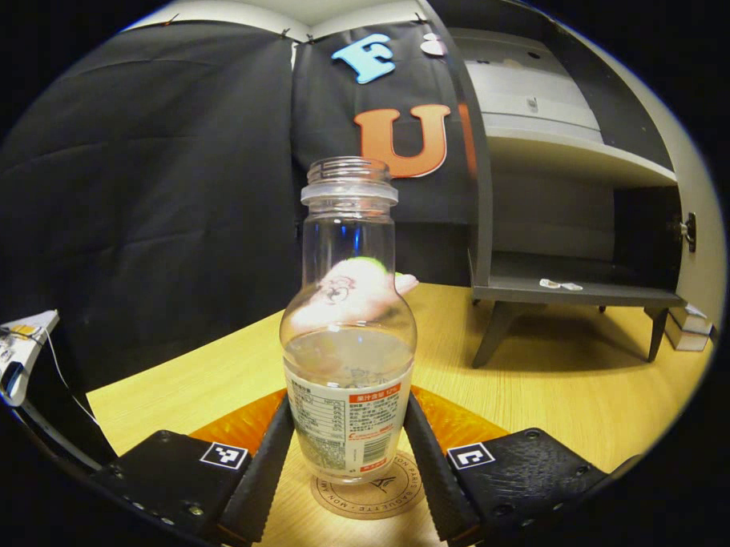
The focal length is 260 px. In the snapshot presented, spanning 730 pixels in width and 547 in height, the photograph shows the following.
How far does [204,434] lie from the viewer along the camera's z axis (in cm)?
7.4

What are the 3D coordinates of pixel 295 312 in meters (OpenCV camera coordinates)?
(-0.029, 0.018, 0.102)

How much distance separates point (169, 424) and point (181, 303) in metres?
0.54

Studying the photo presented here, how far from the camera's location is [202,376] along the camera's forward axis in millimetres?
266

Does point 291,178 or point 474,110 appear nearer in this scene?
point 474,110

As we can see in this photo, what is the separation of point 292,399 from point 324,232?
0.09 metres

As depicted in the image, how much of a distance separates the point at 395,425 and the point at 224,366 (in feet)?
0.95

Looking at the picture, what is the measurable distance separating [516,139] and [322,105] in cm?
82.8

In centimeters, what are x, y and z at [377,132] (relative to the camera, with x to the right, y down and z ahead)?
(4.4, -50.4, 69.4)

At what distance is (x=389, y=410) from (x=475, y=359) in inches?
10.44

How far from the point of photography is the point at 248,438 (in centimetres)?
7.9

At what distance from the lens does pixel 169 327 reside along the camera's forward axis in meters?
0.56

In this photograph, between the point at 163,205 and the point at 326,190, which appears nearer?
the point at 326,190

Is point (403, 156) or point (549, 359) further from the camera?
point (403, 156)

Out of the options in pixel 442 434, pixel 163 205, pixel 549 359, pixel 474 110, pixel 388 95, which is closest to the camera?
pixel 442 434

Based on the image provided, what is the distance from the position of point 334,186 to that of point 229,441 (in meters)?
0.13

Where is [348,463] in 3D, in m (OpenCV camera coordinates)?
(-0.007, 0.109, 0.096)

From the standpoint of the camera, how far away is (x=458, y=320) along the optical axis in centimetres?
46.9

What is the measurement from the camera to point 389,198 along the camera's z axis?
10.3 cm

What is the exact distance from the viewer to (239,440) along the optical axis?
0.08 m

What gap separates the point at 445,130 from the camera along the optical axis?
0.60 meters

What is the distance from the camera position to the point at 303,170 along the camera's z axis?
32.06 inches

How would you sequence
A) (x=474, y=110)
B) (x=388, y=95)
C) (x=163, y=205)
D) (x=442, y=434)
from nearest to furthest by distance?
(x=442, y=434) → (x=474, y=110) → (x=163, y=205) → (x=388, y=95)
